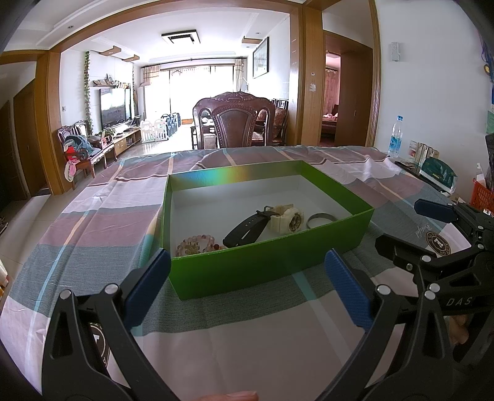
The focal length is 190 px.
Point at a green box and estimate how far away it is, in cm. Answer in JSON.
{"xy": [196, 276], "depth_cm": 16.9}
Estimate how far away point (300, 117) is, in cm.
210.5
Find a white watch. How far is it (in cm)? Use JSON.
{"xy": [289, 221], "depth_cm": 26.8}
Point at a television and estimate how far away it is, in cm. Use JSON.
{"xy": [114, 99], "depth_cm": 321.9}
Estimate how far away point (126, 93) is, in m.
3.75
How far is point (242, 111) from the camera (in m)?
0.95
